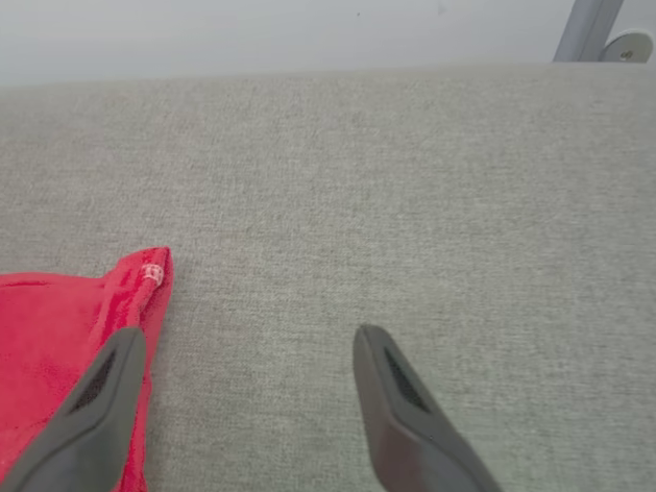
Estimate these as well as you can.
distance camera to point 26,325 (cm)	18.2
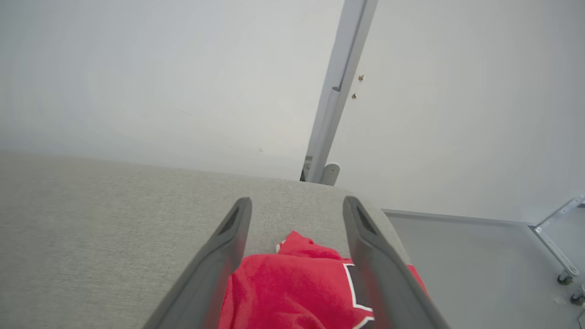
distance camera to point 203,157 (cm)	48.2
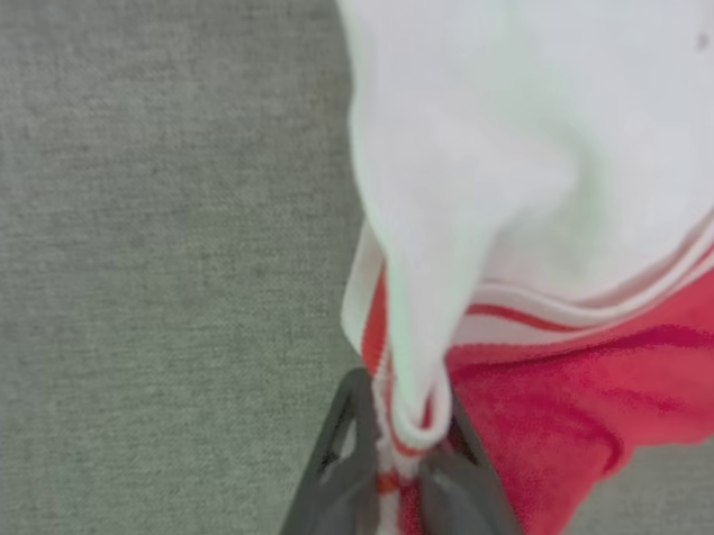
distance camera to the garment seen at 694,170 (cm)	9.9
